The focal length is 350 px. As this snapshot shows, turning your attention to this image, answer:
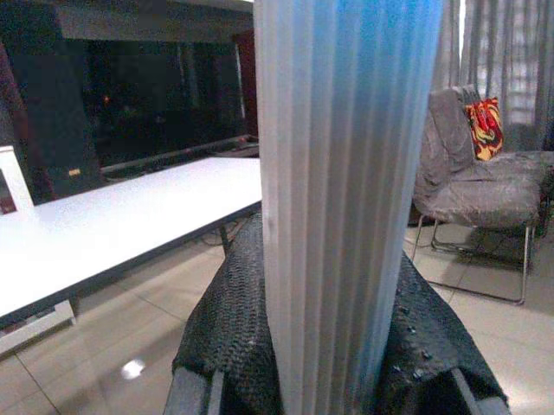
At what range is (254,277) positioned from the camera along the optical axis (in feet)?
0.214

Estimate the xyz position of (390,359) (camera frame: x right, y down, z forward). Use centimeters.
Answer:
(1.8, 2.5, 5.9)

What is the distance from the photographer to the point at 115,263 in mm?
615

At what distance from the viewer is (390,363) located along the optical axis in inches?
2.32

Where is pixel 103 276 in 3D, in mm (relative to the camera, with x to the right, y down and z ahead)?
(-309, 118, 603)

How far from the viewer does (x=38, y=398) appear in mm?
1180

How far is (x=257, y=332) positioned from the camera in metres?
0.059

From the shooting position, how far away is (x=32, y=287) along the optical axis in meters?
0.557

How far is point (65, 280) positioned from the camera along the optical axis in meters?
0.569

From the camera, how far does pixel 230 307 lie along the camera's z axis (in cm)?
6.2

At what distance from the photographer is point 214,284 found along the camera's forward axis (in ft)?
0.246
